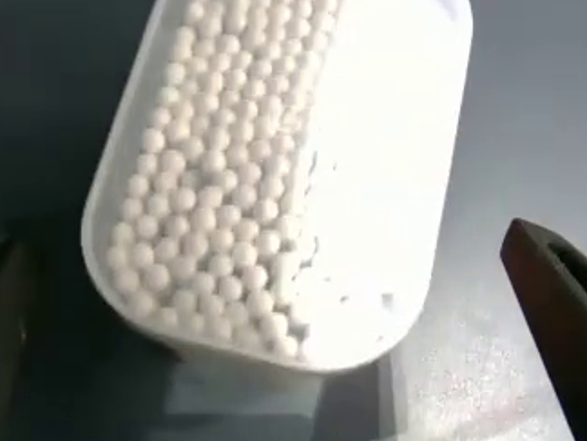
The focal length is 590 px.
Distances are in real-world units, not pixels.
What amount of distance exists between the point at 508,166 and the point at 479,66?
3.6cm

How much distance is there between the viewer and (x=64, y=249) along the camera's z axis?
0.189 meters

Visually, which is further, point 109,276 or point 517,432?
point 517,432

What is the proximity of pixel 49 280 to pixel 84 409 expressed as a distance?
0.042 metres

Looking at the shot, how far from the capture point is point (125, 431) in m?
0.173

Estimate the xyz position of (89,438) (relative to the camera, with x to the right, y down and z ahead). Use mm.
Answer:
(-62, 66, 172)

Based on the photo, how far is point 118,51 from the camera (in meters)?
0.213

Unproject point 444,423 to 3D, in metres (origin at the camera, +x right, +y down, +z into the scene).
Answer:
(0.043, 0.059, 0.174)

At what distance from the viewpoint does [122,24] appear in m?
0.216

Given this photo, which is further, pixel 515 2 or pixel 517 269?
pixel 515 2

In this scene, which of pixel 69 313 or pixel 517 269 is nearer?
pixel 517 269

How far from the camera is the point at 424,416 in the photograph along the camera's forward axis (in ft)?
0.570

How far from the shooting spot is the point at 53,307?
7.11 inches

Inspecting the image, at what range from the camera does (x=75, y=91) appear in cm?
20.9

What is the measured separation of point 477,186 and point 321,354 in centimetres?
11.1

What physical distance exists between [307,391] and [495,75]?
0.119m

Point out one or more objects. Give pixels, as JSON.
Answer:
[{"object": "tub", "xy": [278, 144]}]

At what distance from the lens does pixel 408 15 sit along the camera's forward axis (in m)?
0.116
